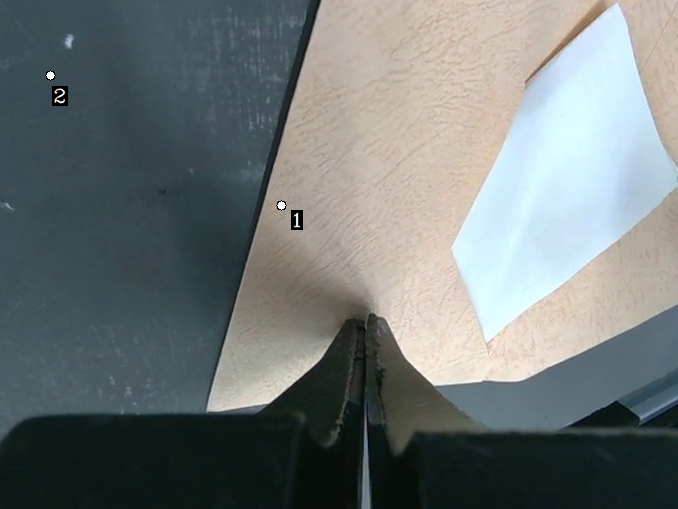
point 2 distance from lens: 84 mm
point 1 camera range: 117 mm
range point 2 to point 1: 51 mm
